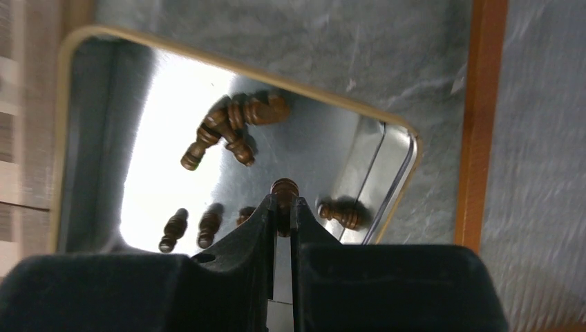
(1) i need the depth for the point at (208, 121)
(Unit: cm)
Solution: About 18.5 centimeters.
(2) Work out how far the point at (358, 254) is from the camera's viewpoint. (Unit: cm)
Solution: 3.4 centimeters, roughly.
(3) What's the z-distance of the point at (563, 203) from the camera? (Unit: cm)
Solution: Depth: 25.6 centimeters.
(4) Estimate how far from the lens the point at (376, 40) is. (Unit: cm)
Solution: Approximately 19.7 centimeters.
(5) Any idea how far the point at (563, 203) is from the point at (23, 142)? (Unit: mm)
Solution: It's about 398 millimeters.
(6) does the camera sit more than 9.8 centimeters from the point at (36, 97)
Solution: Yes
